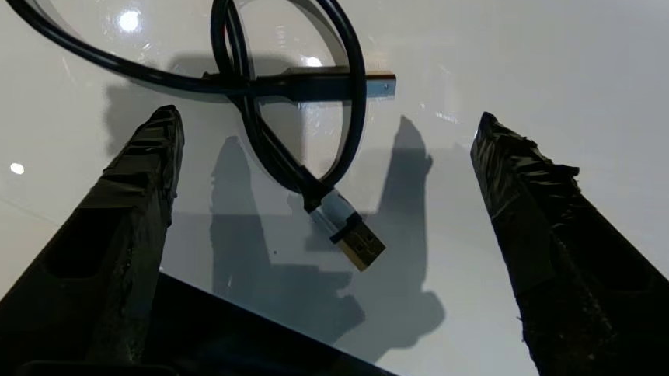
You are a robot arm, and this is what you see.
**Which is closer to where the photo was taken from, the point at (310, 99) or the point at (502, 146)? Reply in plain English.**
Between the point at (310, 99) and the point at (502, 146), the one that comes first in depth is the point at (502, 146).

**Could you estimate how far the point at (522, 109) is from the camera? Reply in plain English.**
The distance from the camera to the point at (522, 109) is 18.0 centimeters.

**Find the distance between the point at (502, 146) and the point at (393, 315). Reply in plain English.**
A string stretched from the point at (502, 146) to the point at (393, 315) would measure 8.5 centimeters.

